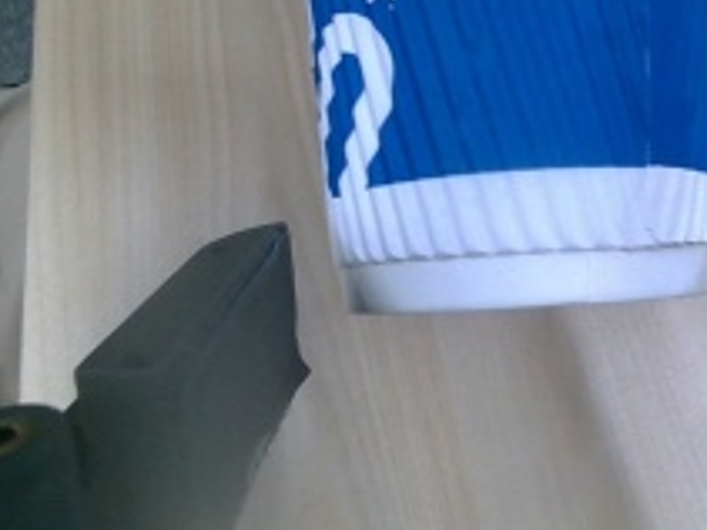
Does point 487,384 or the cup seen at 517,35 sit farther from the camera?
Point 487,384.

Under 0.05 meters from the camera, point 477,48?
No.

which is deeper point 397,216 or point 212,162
Point 212,162.

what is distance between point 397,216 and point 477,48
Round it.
Approx. 0.02 meters.

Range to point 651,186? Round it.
Approx. 0.09 meters.

